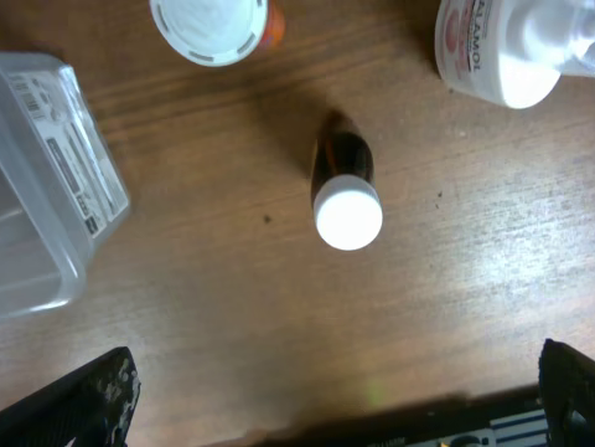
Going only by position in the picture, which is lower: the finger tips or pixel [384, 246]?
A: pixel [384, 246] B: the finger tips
B
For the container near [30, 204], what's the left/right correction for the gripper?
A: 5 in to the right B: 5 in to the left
B
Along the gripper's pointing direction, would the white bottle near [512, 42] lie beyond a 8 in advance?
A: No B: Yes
A
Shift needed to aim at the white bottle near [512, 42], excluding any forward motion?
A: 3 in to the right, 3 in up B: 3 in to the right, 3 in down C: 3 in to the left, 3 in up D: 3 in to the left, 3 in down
A
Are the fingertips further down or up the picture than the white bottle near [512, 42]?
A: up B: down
B
